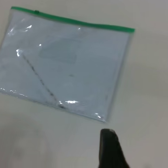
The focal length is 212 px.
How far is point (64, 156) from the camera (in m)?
0.424
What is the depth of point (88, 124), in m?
0.436
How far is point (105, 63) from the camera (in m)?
0.475
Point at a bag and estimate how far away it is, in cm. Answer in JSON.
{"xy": [61, 63], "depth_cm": 49.7}
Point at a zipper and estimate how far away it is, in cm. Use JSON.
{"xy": [71, 21], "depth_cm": 53.4}
